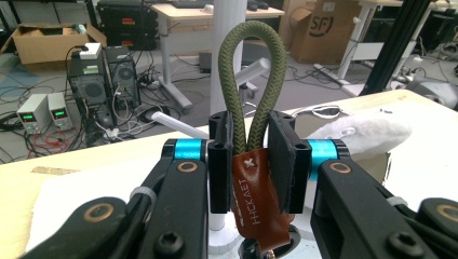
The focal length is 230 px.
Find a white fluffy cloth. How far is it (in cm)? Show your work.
Pixel: (371, 132)
Edges: (357, 115), (361, 155)
Span in pixels = √((361 - 357)² + (155 - 115)²) = 40 px
True span ≈ 3.7 cm
Depth = focal length × true span / span in pixels = 230 × 3.7 / 40 = 21.3 cm
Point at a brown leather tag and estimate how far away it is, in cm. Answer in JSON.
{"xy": [263, 223], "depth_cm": 9.6}
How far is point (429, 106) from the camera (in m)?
0.617
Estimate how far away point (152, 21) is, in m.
2.350
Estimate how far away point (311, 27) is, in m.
2.409
